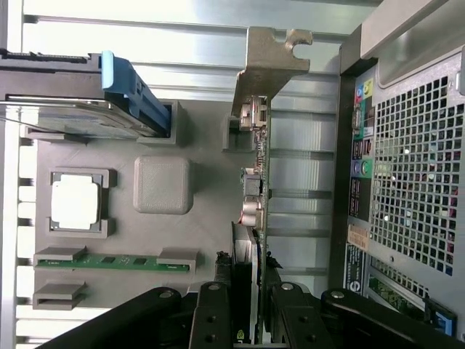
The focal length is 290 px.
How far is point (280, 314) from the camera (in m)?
0.086
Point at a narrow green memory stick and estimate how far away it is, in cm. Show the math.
Position in the image: (91, 261)
Edges: (41, 259), (186, 264)
Size in pixels = √((186 - 41)² + (264 - 259)²) = 145 px
Actual size ≈ 13.2 cm
Distance = focal length × actual size / size in pixels = 290 × 13.2 / 145 = 26.4 cm
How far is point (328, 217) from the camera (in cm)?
29.2
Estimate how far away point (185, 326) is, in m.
0.097
